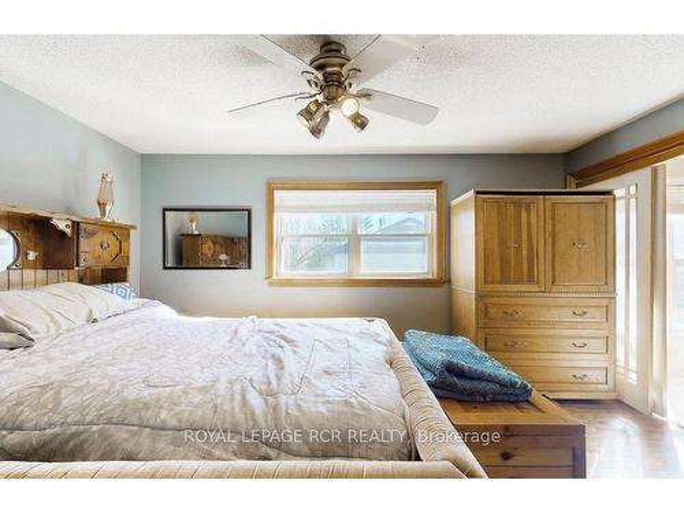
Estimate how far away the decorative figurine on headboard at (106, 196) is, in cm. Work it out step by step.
Edge pixels: (105, 172), (105, 219)
Physical size ≈ 36.5 cm
Apparent size = 219 − 172 = 47 px
Focal length ≈ 360 px
Depth = focal length × physical size / apparent size = 360 × 36.5 / 47 = 279.6 cm
